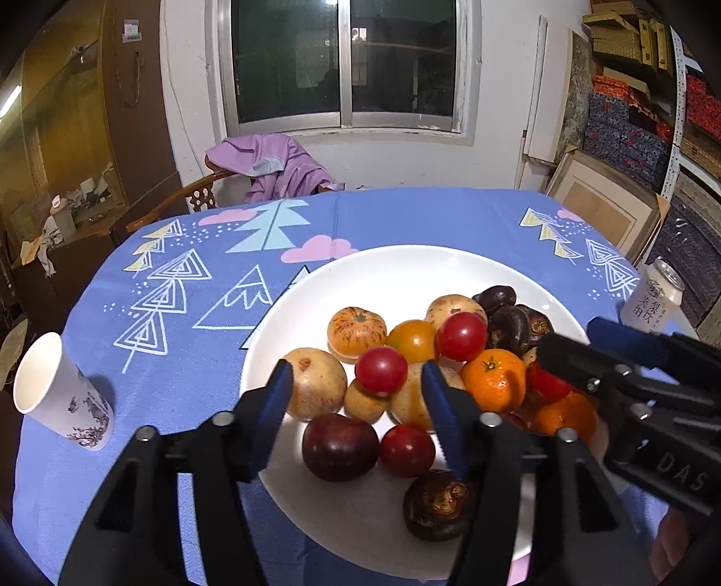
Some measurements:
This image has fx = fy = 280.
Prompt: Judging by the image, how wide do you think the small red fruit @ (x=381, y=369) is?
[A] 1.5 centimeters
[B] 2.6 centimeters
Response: B

